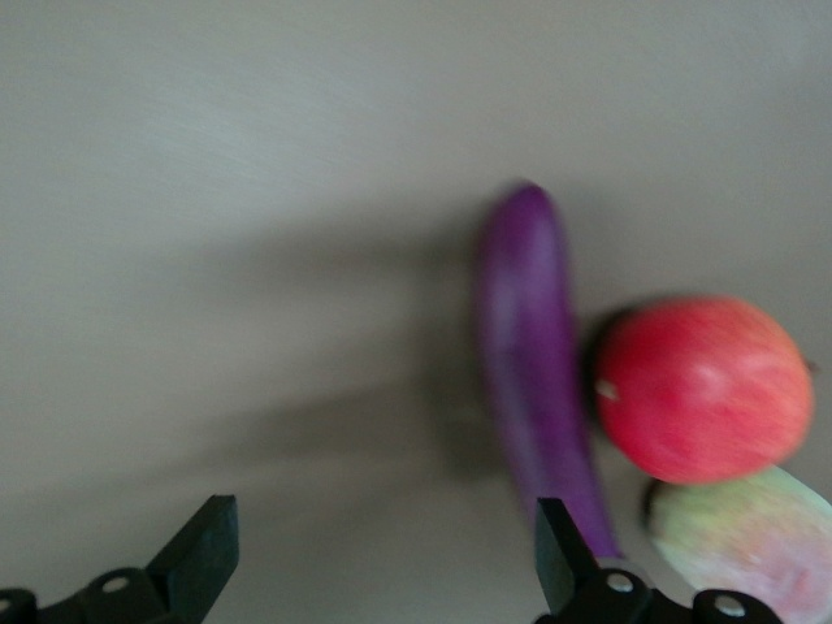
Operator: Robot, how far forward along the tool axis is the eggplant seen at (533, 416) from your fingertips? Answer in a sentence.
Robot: The gripper's remaining advance to be level with the eggplant seen at (533, 416) is 2.0in.
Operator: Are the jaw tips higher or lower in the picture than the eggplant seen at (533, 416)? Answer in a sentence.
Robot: The jaw tips are lower in the picture.
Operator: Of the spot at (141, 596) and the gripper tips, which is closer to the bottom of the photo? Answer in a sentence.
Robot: The spot at (141, 596) is closer to the bottom edge than the gripper tips.
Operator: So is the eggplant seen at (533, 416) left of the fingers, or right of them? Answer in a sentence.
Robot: In the photo, the eggplant seen at (533, 416) is found to the right of the gripper.
